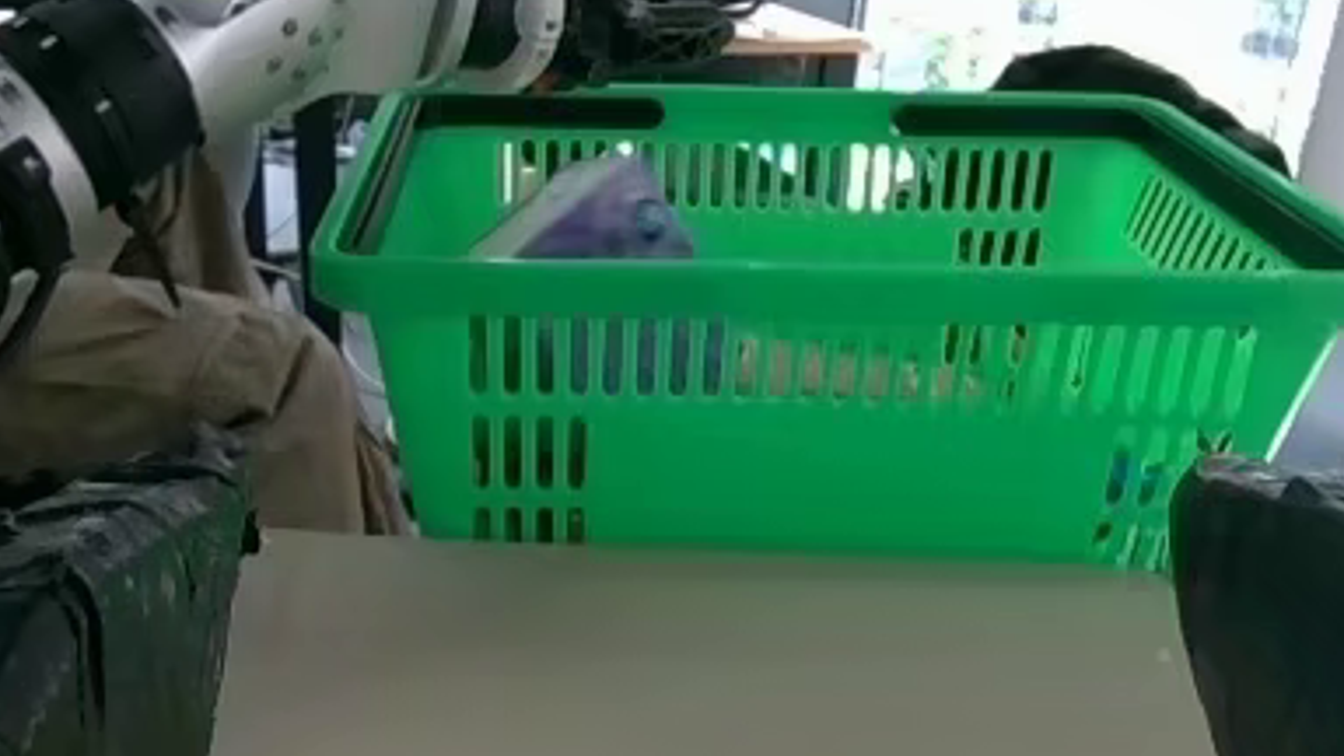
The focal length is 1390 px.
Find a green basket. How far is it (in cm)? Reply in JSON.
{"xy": [677, 411], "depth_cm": 48.5}
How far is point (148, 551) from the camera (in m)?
0.082
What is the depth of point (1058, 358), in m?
0.479
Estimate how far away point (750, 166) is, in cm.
73.0
